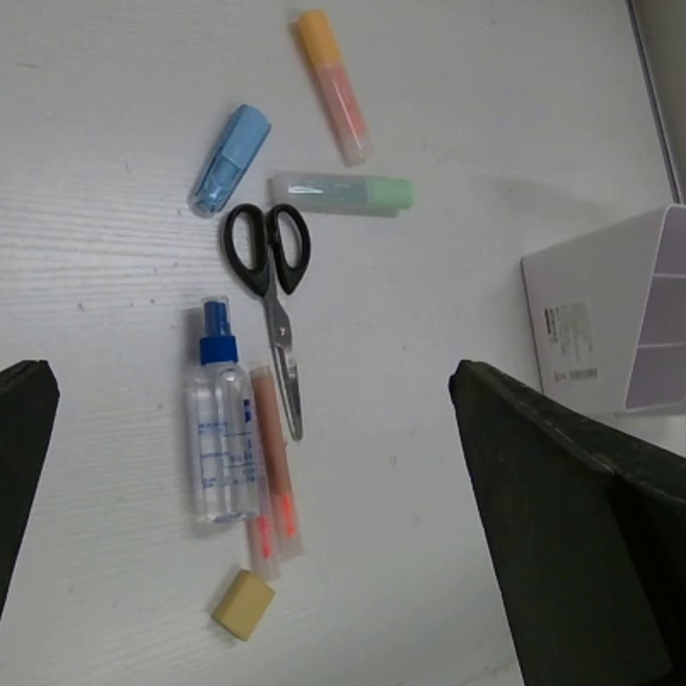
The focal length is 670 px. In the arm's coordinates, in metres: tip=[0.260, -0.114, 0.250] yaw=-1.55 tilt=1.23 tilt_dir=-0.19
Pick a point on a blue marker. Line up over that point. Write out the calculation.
Blue marker: pixel (246, 130)
Going straight down, the gripper lands at: (36, 444)
Gap right in the picture ≈ 0.112 m
Gap up in the picture ≈ 0.208 m
Picture right, in the arm's axes = (cos(yaw), sin(yaw)) = (cos(-1.55), sin(-1.55)) = (0.021, -1.000)
Picture up, in the arm's axes = (-sin(yaw), cos(yaw)) = (1.000, 0.021)
Move = gap right × picture right + gap up × picture up = 0.112 × (0.021, -1.000) + 0.208 × (1.000, 0.021) = (0.210, -0.108) m
New position = tip + move = (0.260, -0.114) + (0.210, -0.108) = (0.470, -0.222) m
Distance to move = √(0.210² + (-0.108)²) = 0.236 m
Already lined up (within 0.02 m)? 0.236 ≥ 0.02, so no
